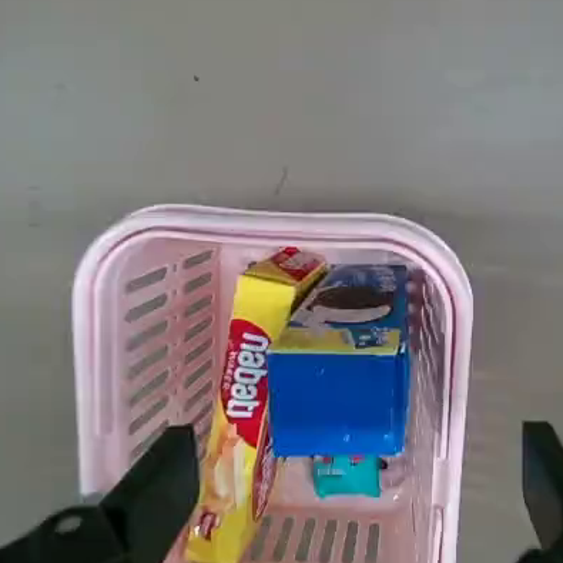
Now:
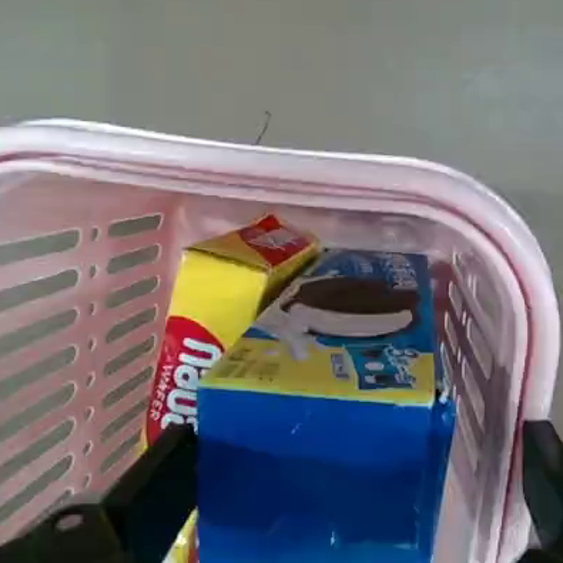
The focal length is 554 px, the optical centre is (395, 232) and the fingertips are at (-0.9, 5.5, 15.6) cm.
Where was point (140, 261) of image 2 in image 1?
[201, 284]
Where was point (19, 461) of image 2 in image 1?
[143, 419]
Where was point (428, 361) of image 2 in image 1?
[396, 333]
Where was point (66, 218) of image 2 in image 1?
[161, 260]
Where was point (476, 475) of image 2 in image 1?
[435, 402]
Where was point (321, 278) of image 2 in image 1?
[331, 287]
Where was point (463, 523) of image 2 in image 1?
[431, 436]
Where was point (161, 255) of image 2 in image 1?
[214, 278]
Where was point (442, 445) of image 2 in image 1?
[403, 376]
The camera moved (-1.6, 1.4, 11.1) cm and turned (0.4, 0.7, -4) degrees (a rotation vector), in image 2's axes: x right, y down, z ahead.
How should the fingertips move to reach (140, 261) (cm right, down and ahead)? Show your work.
Match in image 1: (201, 284)
Lens distortion: small
Without the rotation = (201, 284) rotated by (-0.4, -0.7, 4) degrees = (190, 274)
Parallax in x = 190 - 140 = 50 px
Pixels from centre = 190 - 395 = -205 px
Depth = (focal length * move right - pixels from centre * move ahead) / parallax = (554 * (-1.6) - (-205) * 11.1) / 50 = (-886.4 - (-2275.5)) / 50 = 1389.1 / 50 = 27.8 cm
Right of the camera = (x - centre x) * depth / focal length = (140 - 395) * 27.8 / 554 = -12.8 cm
Down from the camera = (y - centre y) * depth / focal length = (261 - 232) * 27.8 / 554 = 1.5 cm
From the fingertips = (right, down, depth) - fingertips = (-12.8, 1.5, 27.8) - (-0.9, 5.5, 15.6) = (-11.9, -4.0, 12.2) cm
Is that point where the fingertips would close? no
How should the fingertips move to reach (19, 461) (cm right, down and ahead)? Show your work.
Match in image 1: (143, 419)
Lens distortion: small
Without the rotation = (143, 419) rotated by (-0.4, -0.7, 4) degrees = (122, 406)
Parallax in x = 122 - 19 = 103 px
Pixels from centre = 122 - 395 = -273 px
Depth = (focal length * move right - pixels from centre * move ahead) / parallax = (554 * (-1.6) - (-273) * 11.1) / 103 = (-886.4 - (-3030.3)) / 103 = 2143.9 / 103 = 20.8 cm
Right of the camera ≈ -14.3 cm
Down from the camera ≈ 8.7 cm
From the fingertips = (right, down, depth) - fingertips = (-14.3, 8.7, 20.8) - (-0.9, 5.5, 15.6) = (-13.4, 3.2, 5.2) cm
Is that point where the fingertips would close? no
